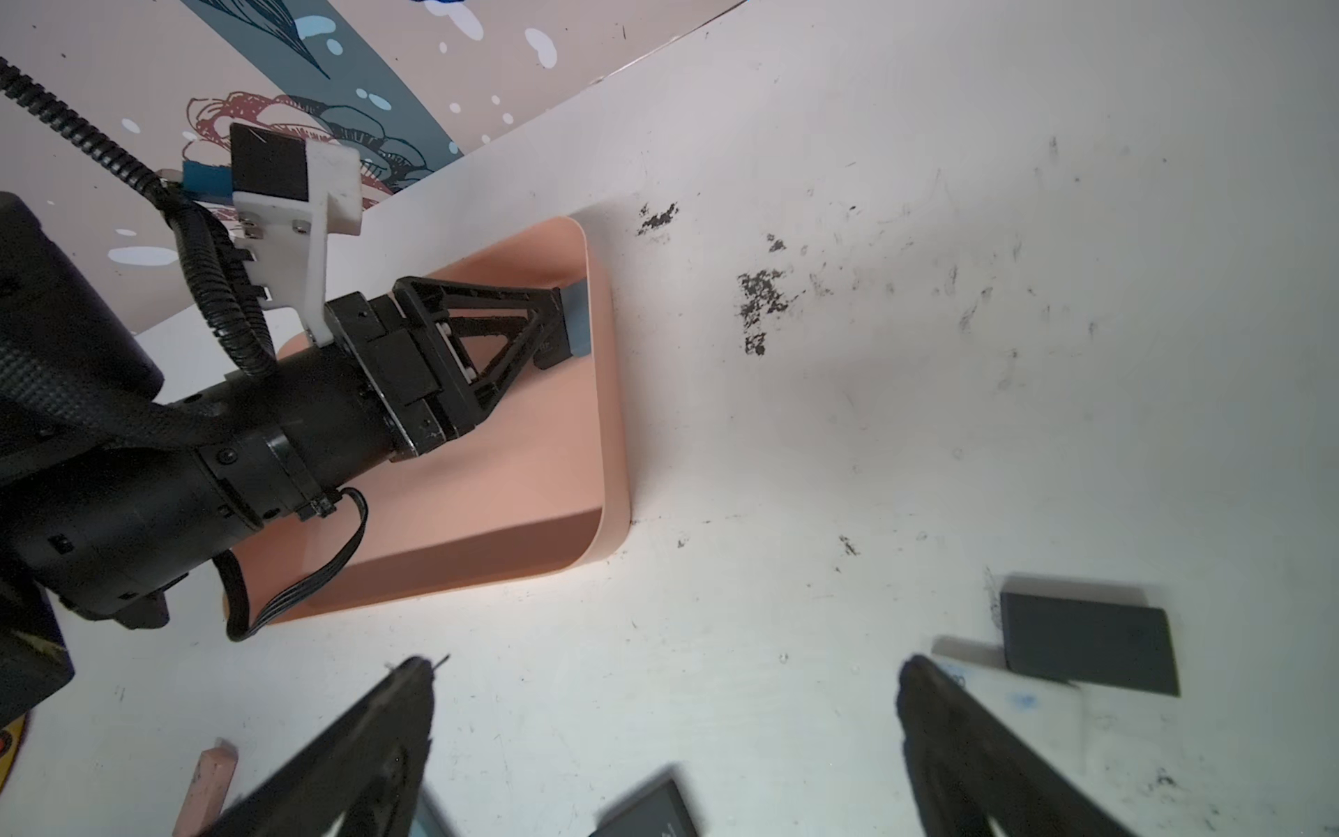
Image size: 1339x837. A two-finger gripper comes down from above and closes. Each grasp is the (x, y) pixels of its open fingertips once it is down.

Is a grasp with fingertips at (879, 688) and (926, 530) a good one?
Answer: No

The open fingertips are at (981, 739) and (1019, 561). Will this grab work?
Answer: Yes

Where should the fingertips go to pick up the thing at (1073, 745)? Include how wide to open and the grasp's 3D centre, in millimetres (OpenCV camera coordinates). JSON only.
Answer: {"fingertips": [[1004, 741], [1096, 571]], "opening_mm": 66, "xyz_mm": [138, 80, 168]}

